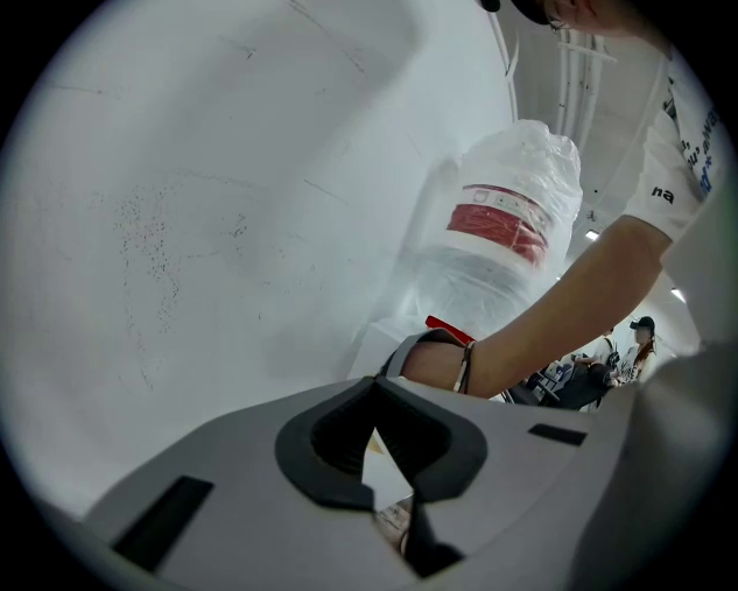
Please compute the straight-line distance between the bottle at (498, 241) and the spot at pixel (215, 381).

45.9 cm.

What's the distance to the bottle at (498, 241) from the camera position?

23.6 cm.

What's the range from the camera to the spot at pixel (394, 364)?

19.7 cm.

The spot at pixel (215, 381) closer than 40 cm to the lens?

Yes.

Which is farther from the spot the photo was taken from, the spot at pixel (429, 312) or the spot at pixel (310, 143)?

The spot at pixel (429, 312).

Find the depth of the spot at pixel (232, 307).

16.5 cm.

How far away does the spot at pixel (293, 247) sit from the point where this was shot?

19.1 cm.

